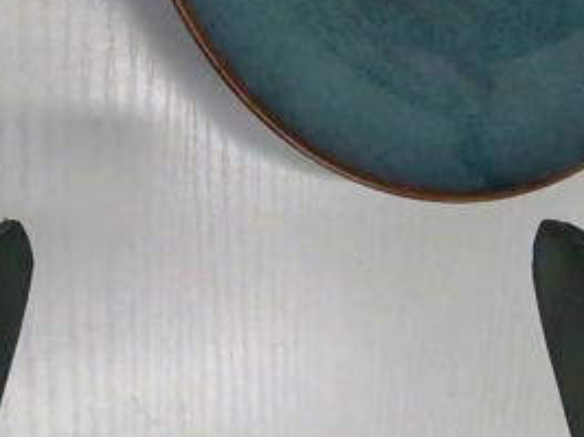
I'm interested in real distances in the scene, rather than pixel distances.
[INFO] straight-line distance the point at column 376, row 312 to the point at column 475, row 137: 0.07 meters.
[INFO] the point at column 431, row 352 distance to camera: 0.30 meters.
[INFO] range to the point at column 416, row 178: 0.25 meters.
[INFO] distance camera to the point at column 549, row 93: 0.27 meters.
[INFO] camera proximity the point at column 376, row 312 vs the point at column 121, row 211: The point at column 121, row 211.
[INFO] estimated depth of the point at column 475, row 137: 0.26 meters.
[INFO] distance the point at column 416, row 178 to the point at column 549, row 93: 0.06 meters.
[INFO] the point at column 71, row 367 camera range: 0.25 meters.
